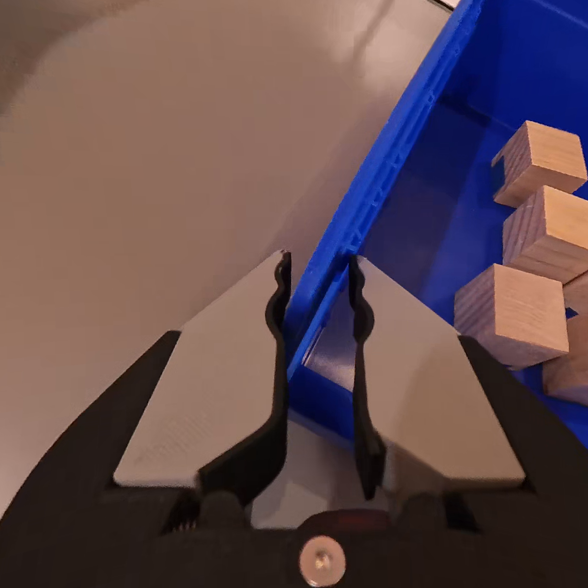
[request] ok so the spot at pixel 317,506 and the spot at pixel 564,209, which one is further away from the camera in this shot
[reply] It's the spot at pixel 564,209.
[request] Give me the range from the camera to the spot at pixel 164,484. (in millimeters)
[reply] 64 mm or so.
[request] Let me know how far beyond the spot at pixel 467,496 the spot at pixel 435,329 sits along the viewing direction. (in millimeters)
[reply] 34 mm farther.
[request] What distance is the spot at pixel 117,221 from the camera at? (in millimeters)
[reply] Roughly 220 mm.
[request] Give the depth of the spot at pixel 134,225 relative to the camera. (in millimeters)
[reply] 220 mm or so.
